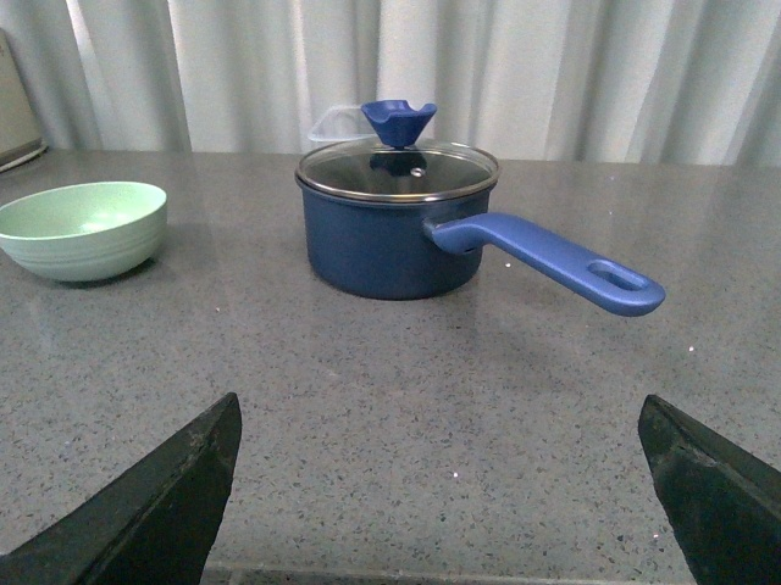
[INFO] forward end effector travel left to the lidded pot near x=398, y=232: 26.0 cm
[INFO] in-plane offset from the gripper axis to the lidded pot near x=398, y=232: left by 0.3 cm / down by 6.8 cm
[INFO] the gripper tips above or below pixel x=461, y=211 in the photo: below
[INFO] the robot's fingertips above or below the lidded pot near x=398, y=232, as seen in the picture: below
